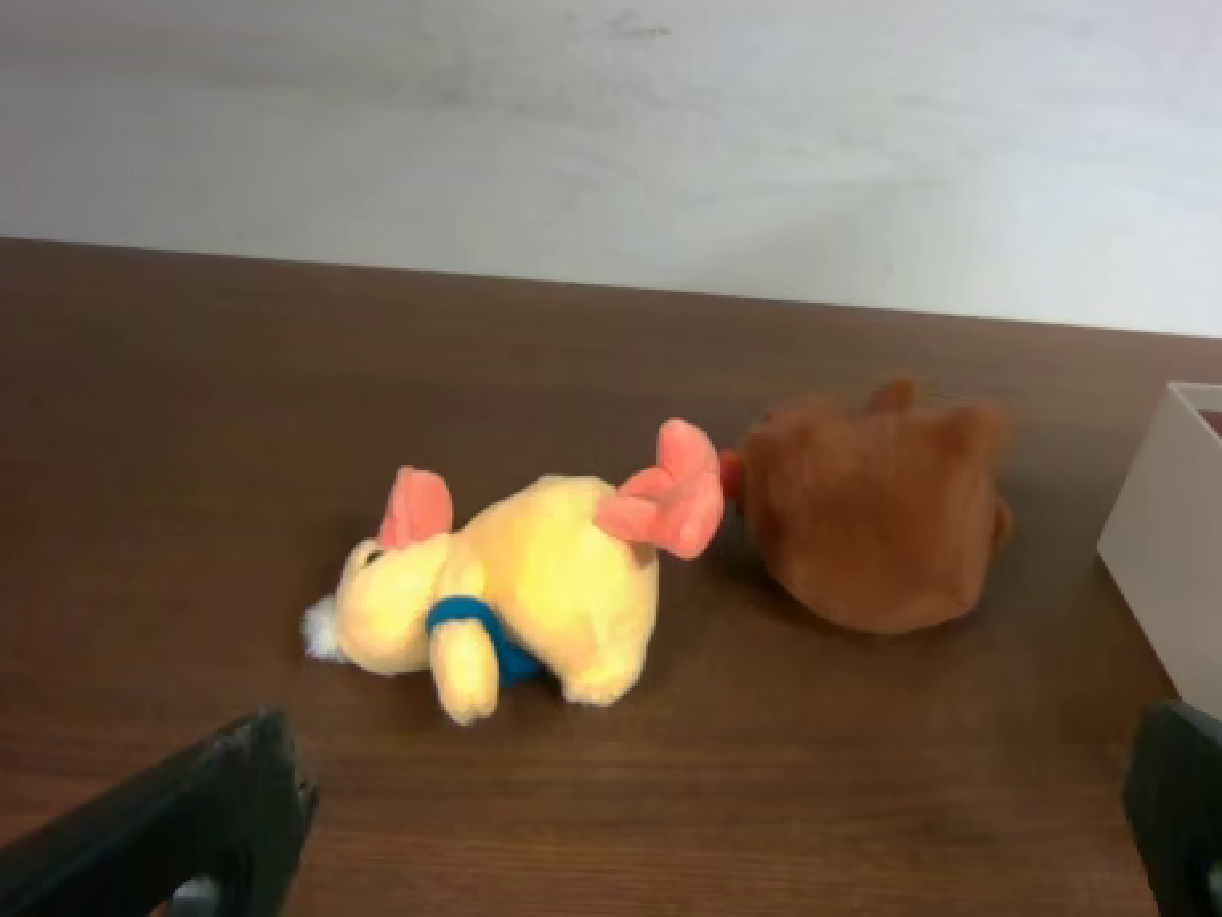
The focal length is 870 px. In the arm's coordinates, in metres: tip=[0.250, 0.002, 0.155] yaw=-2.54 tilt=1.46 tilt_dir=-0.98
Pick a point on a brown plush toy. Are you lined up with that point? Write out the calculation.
Brown plush toy: at (862, 482)
Where the gripper would land if lowered straight down: below the image
Error right in the image ≈ 0.062 m
Error up in the image ≈ 0.207 m
Image right, in the arm's axes = (cos(yaw), sin(yaw)) = (cos(-2.54), sin(-2.54)) = (-0.824, -0.566)
Image up, in the arm's axes = (-sin(yaw), cos(yaw)) = (0.566, -0.824)
Move = error right × image right + error up × image up = 0.062 × (-0.824, -0.566) + 0.207 × (0.566, -0.824) = (0.066, -0.206) m
Target = tip + move = (0.250, 0.002) + (0.066, -0.206) = (0.316, -0.204) m
Distance to move = √(0.066² + (-0.206)²) = 0.216 m
Lined up (within 0.02 m)? 0.216 ≥ 0.02, so no
